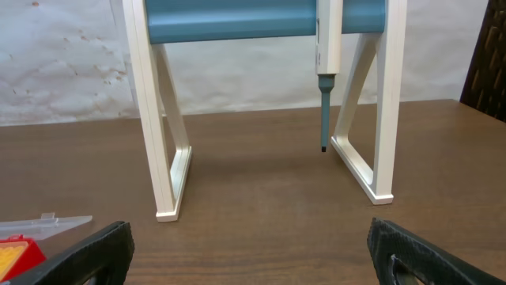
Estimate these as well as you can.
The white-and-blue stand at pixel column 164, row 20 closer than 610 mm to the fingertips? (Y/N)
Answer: Y.
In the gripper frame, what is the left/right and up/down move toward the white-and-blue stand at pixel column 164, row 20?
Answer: Left: 97 mm; up: 59 mm.
